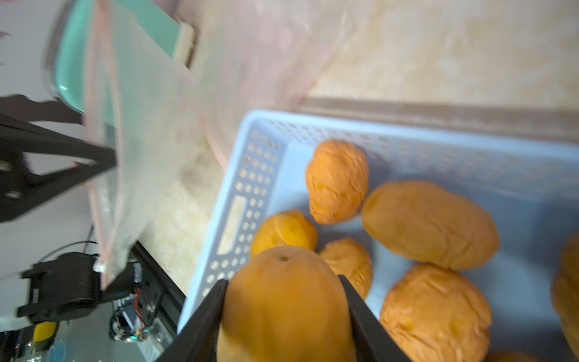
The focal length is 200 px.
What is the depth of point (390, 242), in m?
0.168
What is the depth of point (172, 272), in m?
0.372
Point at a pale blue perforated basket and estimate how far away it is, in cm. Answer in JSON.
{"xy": [517, 176], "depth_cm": 14.1}
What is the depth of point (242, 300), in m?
0.074
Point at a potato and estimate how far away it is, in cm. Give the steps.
Location: (429, 225)
Edge pixels: (419, 261), (444, 189)
Size in the image = √((444 - 419)² + (261 - 189)²) = 76 px
True size ≈ 5.6 cm
Depth = focal length × true size / size in the image = 200 × 5.6 / 76 = 14.7 cm
